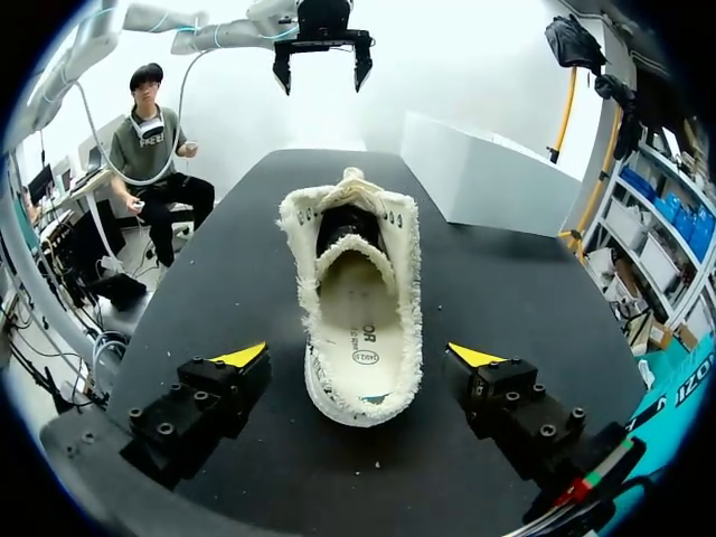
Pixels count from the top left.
I need the actual distance from the surface at (x=222, y=167) to the surface at (x=359, y=224), not the on-screen one. [inches] 68.4 in
I'd like the distance from the camera to the surface at (x=512, y=131). [inches] 47.0 in
Compute the depth of the surface at (x=454, y=196) in camera coordinates. [inches] 12.6 in
So how far away from us is the surface at (x=445, y=93) in this picture (inches)? 43.5 in
What's the straight distance from the surface at (x=454, y=196) over to the surface at (x=275, y=355) (inches)? 12.2 in
